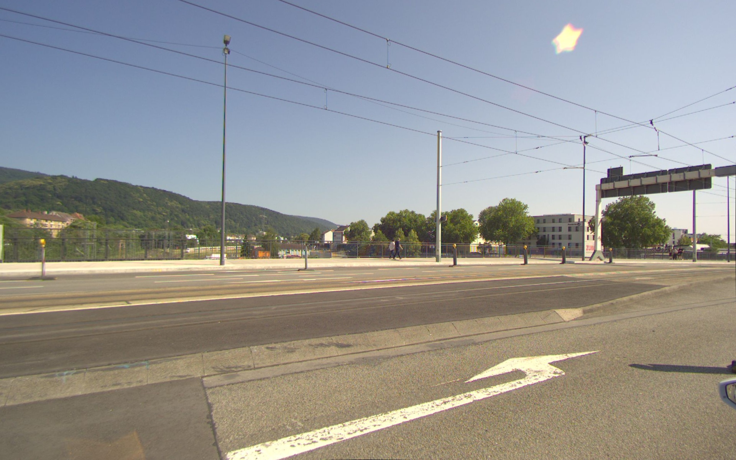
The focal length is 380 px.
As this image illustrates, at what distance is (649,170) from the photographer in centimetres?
3573

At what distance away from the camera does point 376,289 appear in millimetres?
9175

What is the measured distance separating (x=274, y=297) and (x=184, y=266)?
46.6 feet

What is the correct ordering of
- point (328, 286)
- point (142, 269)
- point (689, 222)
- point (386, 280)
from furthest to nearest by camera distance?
point (689, 222) → point (142, 269) → point (386, 280) → point (328, 286)

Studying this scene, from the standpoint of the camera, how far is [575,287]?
32.9 feet

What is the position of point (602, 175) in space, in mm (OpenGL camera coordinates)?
(24255, 5757, -39468)

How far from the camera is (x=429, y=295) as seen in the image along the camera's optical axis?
8287mm

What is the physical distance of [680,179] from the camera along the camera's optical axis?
33625 millimetres

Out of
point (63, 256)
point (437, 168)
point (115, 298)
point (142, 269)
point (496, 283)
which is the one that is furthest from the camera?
point (437, 168)

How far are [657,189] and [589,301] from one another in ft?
116

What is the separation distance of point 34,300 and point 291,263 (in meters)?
15.4

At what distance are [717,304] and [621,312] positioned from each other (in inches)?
139

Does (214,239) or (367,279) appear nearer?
(367,279)

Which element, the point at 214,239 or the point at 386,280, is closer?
the point at 386,280

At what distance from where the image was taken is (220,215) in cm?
2128

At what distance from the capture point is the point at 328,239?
29408mm

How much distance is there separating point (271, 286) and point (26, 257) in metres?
19.3

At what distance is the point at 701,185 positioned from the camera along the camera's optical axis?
3237cm

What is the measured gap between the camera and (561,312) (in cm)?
702

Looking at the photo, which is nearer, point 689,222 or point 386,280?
point 386,280

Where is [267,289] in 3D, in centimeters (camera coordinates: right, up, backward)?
(-243, -128, -887)

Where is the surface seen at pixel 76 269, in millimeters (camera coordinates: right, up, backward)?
(-13558, -1613, -17390)

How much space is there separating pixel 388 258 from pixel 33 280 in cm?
1898
